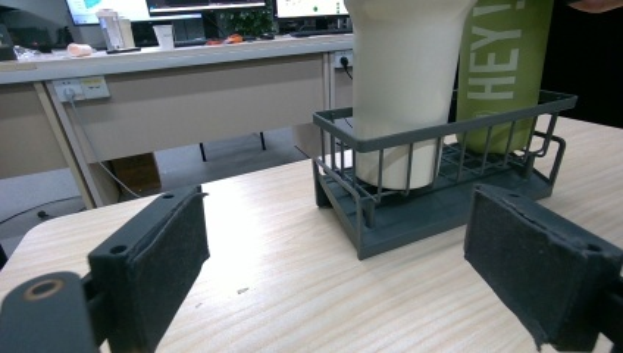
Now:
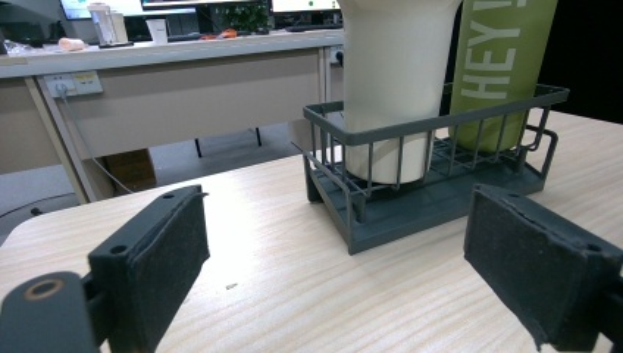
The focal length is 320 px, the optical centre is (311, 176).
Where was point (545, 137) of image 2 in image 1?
[553, 143]
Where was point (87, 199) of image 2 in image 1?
[93, 203]
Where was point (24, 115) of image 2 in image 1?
[32, 119]
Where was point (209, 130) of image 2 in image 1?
[213, 134]
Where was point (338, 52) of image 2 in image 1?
[343, 57]
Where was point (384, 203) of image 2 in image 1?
[393, 209]
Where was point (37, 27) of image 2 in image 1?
[45, 32]
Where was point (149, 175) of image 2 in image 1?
[154, 179]
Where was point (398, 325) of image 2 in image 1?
[410, 330]
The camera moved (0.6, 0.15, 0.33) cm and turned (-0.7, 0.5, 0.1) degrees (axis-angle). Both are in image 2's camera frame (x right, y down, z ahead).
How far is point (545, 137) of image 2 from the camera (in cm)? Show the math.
Same point in image 1: (553, 143)
Lens distortion: small
Without the rotation = (553, 143) rotated by (0.7, -0.5, -0.1) degrees = (549, 139)
Parallax in x = 549 - 545 = 4 px, too small to triangulate
Estimated depth ≈ 47.1 cm
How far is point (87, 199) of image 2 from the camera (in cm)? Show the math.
Same point in image 1: (93, 203)
Lens distortion: small
Without the rotation = (93, 203) rotated by (0.7, -0.5, -0.1) degrees = (89, 200)
Parallax in x = 89 - 87 = 2 px, too small to triangulate
Estimated depth ≈ 139.0 cm
